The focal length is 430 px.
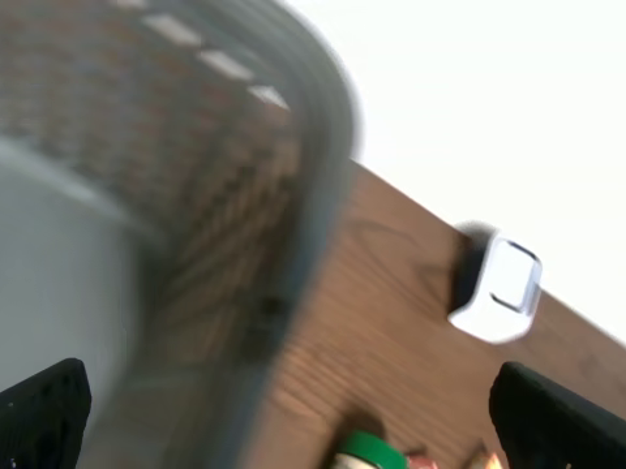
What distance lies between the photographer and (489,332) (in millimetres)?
572

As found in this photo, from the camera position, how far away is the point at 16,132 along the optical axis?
349 millimetres

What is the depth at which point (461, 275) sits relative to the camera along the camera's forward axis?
0.606 metres

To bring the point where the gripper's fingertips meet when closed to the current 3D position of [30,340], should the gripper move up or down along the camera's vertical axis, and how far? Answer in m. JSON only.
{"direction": "down", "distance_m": 0.050}

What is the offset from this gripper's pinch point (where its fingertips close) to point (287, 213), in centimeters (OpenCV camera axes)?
(-0.6, -4.5, 11.7)

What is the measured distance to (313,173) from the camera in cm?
20.9

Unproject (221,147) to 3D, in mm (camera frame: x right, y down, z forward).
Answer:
(-64, -60, 291)

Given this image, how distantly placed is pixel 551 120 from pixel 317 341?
0.356 m

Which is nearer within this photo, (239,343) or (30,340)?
(239,343)

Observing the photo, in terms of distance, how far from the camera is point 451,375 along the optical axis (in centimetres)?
55.3

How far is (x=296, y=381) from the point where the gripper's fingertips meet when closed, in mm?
373

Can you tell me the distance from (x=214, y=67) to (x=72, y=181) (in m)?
0.213

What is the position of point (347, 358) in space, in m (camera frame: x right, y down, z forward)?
(0.039, 0.143, 0.488)

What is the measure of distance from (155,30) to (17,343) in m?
0.259

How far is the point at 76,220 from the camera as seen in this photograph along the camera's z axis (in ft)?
1.211

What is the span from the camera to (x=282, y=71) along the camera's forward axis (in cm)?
23.4

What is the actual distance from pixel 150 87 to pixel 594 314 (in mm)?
756

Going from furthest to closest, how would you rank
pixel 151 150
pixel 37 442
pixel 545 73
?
pixel 545 73 → pixel 151 150 → pixel 37 442

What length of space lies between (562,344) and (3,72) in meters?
0.787

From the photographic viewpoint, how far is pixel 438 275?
1.994ft

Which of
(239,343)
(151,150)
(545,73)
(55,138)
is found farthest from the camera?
(545,73)

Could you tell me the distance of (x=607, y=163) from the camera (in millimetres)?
498

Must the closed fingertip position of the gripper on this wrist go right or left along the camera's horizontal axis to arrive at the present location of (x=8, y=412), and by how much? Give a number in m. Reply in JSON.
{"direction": "left", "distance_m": 0.045}

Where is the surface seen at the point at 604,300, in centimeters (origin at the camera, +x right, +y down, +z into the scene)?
(45.2, 10.2, 68.1)

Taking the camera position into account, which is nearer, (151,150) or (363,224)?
(151,150)

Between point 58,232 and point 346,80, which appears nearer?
point 346,80

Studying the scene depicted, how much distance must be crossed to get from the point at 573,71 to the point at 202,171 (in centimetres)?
37.7
